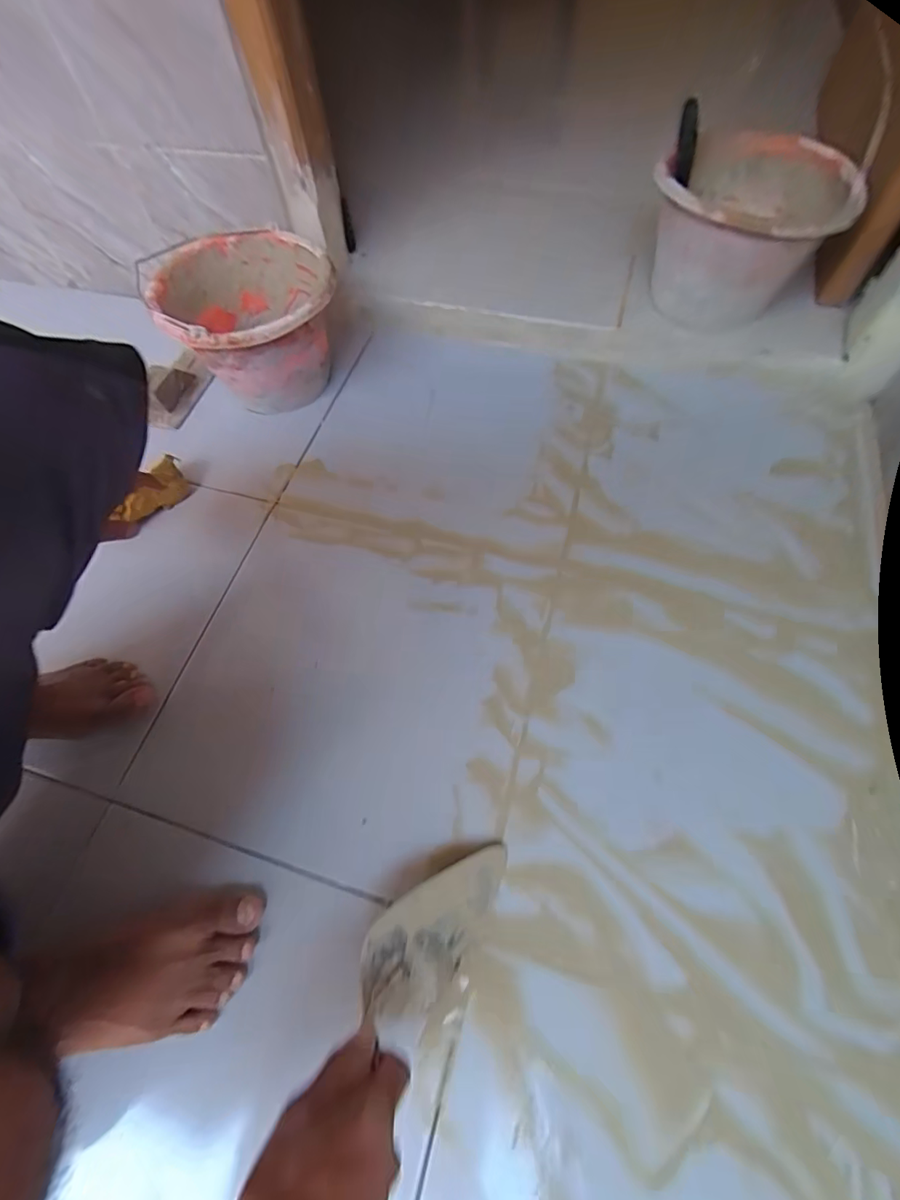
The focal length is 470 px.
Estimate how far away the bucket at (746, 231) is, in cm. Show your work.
Opposite edges: (658, 207), (865, 207)
True size ~ 27.9 cm
Size in the image = 865 - 658 = 207 px
Depth = focal length * true size / size in the image = 470 * 27.9 / 207 = 63.3 cm
